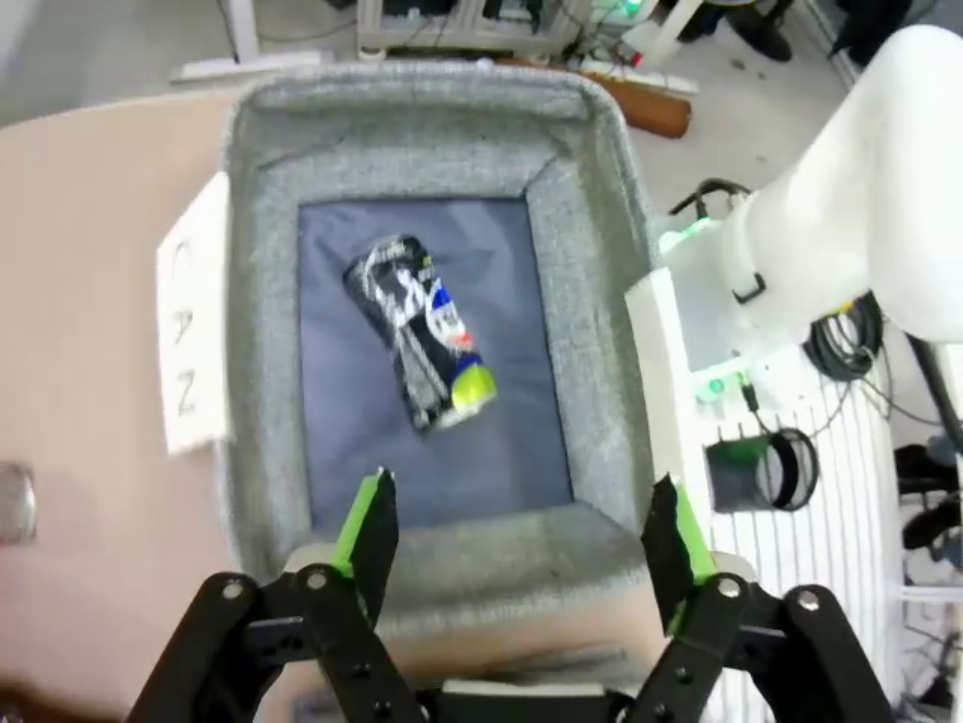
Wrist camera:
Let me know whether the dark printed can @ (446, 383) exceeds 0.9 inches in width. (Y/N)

Y

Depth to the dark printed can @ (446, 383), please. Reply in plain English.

The range from the camera to the dark printed can @ (446, 383) is 28 centimeters.

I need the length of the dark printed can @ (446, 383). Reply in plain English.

A ruler laid along the dark printed can @ (446, 383) would read about 11 centimeters.

